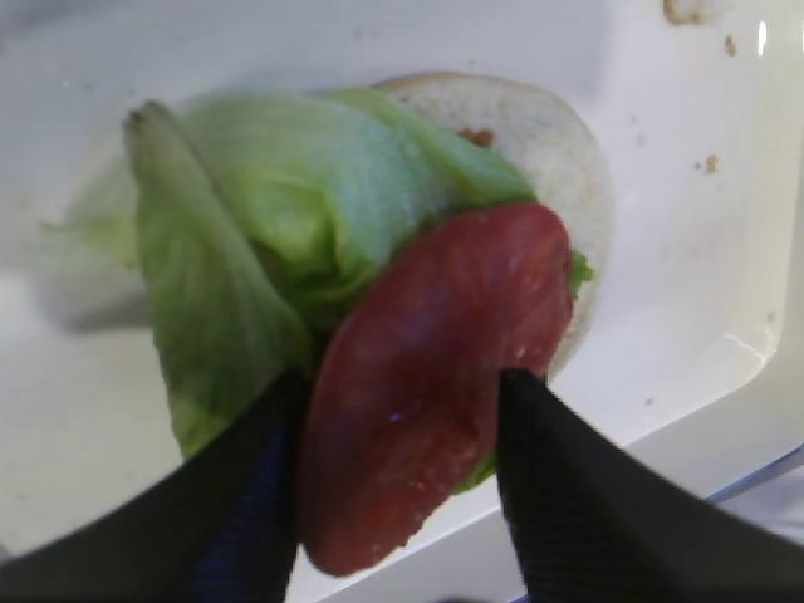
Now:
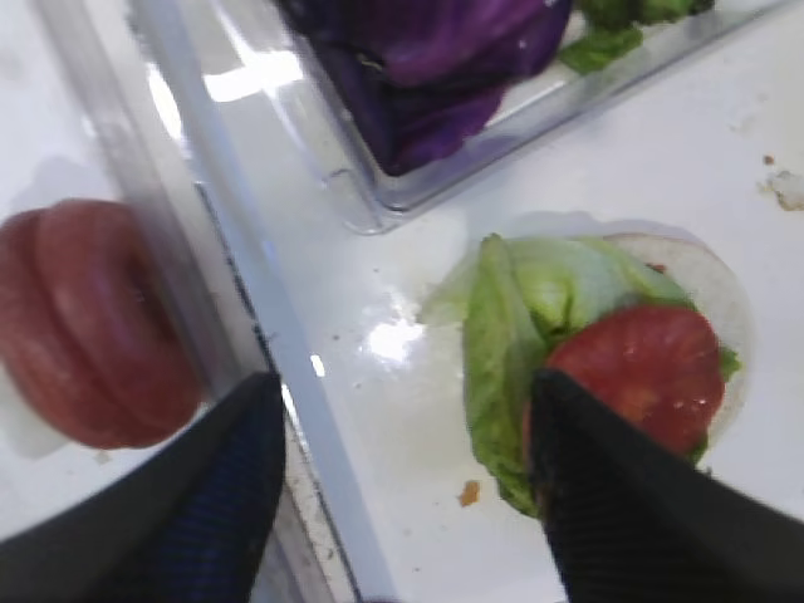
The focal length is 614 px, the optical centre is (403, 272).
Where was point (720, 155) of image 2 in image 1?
out of view
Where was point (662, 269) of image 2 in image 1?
[487, 139]
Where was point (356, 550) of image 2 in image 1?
out of view
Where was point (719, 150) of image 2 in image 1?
out of view
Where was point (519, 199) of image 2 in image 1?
[218, 8]
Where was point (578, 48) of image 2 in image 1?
out of view
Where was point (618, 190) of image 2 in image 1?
out of view
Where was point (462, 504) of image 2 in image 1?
hidden
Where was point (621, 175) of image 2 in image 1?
out of view
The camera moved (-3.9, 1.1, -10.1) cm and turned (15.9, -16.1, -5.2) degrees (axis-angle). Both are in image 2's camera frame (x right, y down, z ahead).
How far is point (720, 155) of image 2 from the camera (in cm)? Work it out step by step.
Same point in image 1: out of view, so can't triangulate
Depth ~ 22.4 cm
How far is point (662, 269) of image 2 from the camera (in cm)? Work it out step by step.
Same point in image 1: (487, 139)
Lens distortion: small
Corrected for the turn = (487, 139) rotated by (-15.9, 16.1, 5.2) degrees = (677, 325)
Parallax in y = 325 - 269 = 56 px
Pixels from centre = 325 - 272 = 53 px
Depth = (focal length * move down - pixels from centre * move ahead) / parallax = (614 * 1.1 - 53 * (-10.1)) / 56 = (675.4 - (-535.3)) / 56 = 1210.7 / 56 = 21.6 cm
